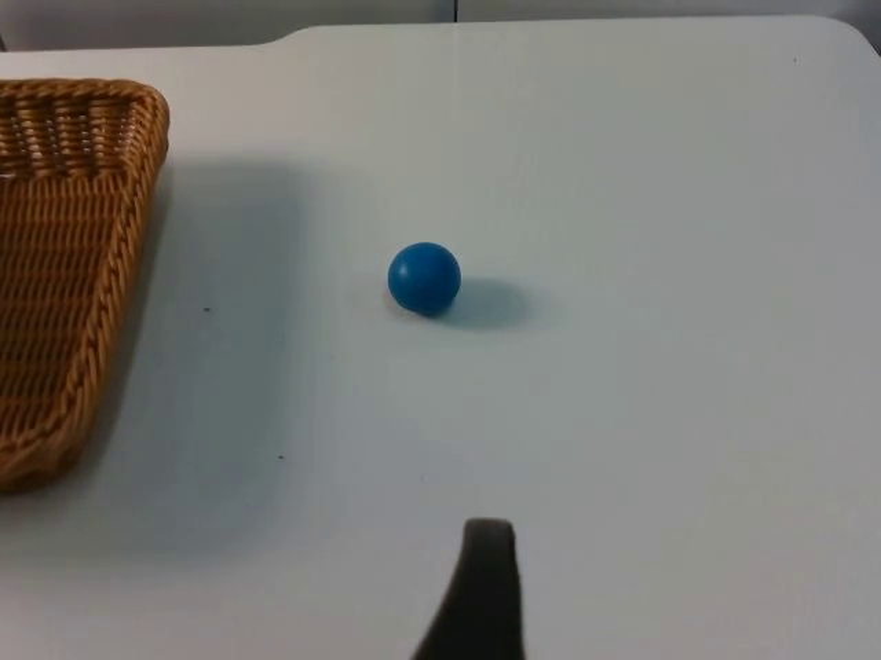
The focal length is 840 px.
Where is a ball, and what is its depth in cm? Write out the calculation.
Pixel: (426, 278)
Edges: (407, 311), (441, 244)
Size in the image = sqrt((441 - 407)^2 + (311 - 244)^2) = 75 px
True size: about 4.5 cm
Depth = focal length * true size / size in the image = 840 * 4.5 / 75 = 50.4 cm
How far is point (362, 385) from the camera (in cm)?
48.2
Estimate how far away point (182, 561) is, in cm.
41.1
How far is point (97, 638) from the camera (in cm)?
38.5
